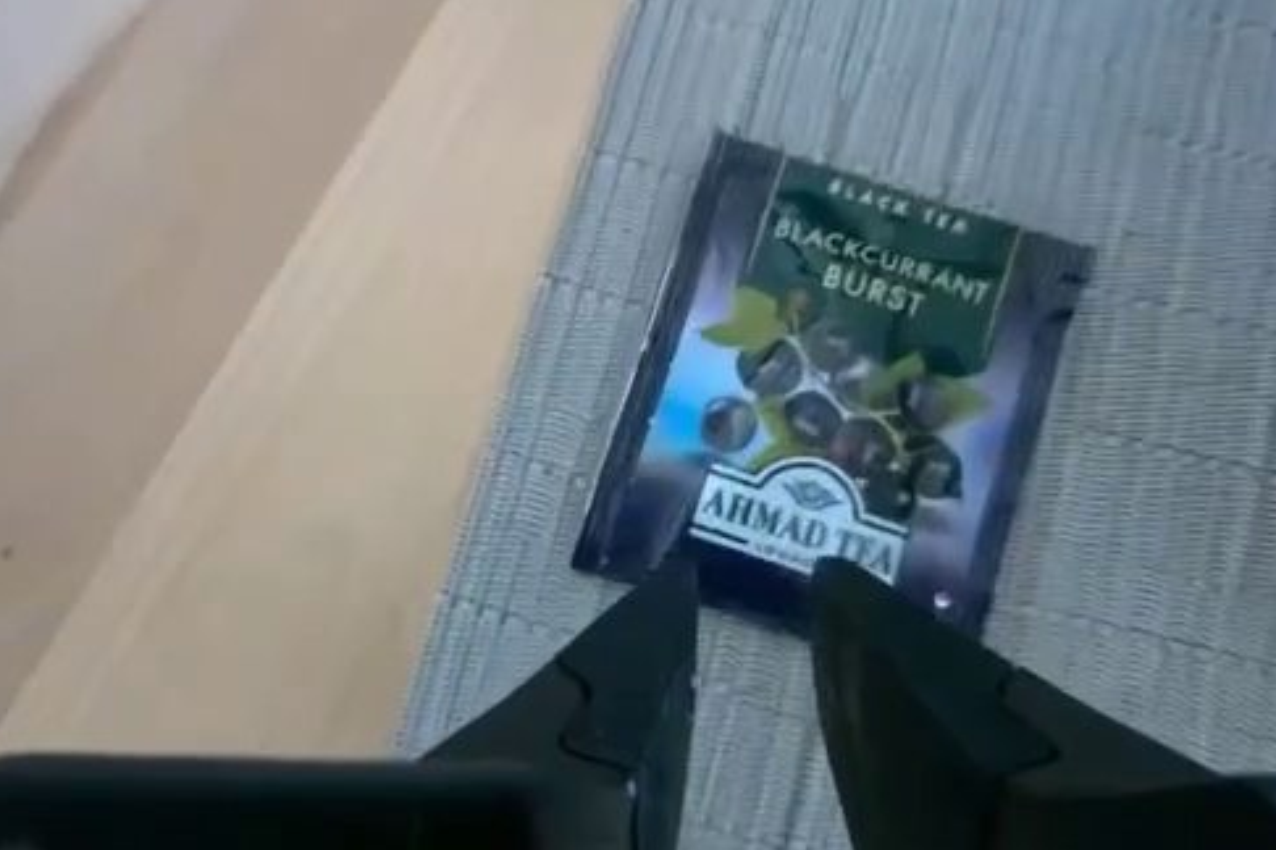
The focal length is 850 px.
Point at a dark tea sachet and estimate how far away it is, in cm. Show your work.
Location: (825, 436)
Opposite edges: (770, 616), (901, 190)
Apparent size = √((901 - 770)² + (616 - 190)²) = 446 px
Real size ≈ 8.1 cm
Depth = focal length · real size / apparent size = 850 · 8.1 / 446 = 15.4 cm
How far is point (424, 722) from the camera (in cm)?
14.0
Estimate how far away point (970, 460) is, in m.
0.147
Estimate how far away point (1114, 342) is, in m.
0.151
